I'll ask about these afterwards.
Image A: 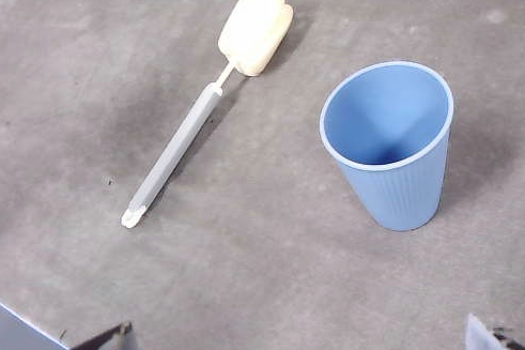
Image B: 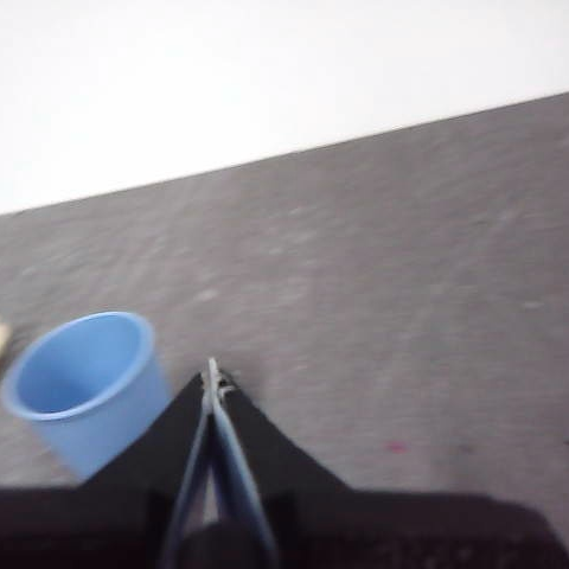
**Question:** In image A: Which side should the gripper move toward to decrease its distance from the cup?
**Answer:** right

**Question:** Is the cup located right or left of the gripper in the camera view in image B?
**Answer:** left

